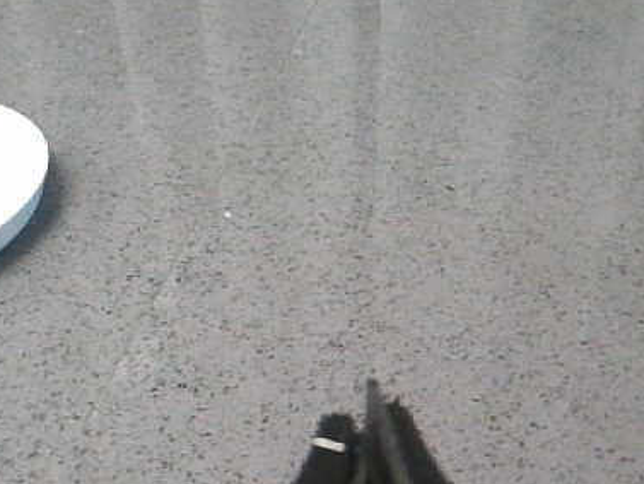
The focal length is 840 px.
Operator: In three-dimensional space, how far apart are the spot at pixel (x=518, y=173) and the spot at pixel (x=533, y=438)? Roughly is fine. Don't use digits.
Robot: Nineteen centimetres.
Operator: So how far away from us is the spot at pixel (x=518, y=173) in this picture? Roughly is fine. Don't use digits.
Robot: Forty-five centimetres.
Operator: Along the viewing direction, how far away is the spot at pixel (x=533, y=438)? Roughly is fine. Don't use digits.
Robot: Thirty-one centimetres.
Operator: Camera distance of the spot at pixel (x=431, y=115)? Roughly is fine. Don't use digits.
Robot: Fifty-one centimetres.
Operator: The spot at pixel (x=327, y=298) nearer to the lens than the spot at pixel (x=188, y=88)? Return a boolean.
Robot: True
